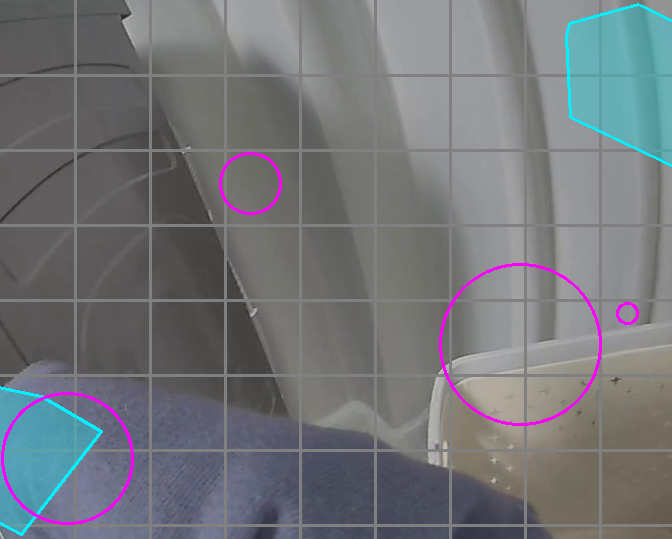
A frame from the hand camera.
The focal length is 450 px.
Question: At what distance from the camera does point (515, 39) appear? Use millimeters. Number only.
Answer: 605

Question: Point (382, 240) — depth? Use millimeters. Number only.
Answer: 731

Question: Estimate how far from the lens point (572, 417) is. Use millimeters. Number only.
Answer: 519

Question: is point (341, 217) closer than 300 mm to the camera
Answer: no

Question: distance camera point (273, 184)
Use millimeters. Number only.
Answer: 754

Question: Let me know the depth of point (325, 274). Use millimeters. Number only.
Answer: 818

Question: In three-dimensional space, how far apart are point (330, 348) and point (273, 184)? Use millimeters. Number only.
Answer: 346

